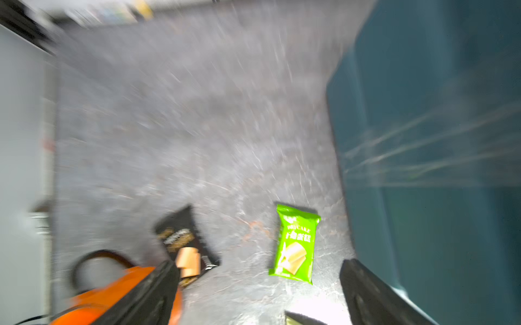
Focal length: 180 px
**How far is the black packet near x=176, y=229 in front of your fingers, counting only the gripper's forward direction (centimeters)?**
About 9.9cm.

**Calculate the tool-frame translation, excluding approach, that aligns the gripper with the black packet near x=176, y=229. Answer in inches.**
3.9in to the left and 3.0in down.

